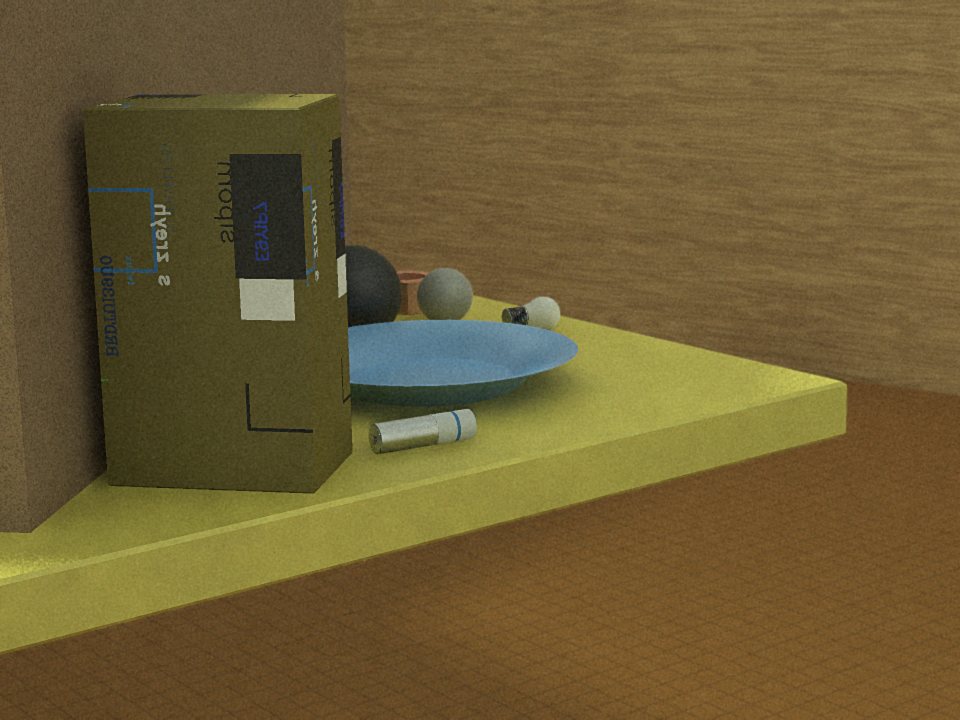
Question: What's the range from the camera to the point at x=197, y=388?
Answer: 81.8 cm.

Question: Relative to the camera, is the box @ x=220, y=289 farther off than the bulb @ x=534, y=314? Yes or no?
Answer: No.

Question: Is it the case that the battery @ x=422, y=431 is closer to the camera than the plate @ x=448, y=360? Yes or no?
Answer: Yes.

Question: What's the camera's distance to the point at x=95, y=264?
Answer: 81.4 cm.

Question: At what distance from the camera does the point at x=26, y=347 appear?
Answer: 76.7 cm.

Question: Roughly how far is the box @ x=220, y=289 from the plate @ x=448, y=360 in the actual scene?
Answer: 25.7 cm.

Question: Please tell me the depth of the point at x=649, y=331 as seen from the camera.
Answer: 499.2 cm.

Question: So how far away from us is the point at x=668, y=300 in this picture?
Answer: 493.8 cm.

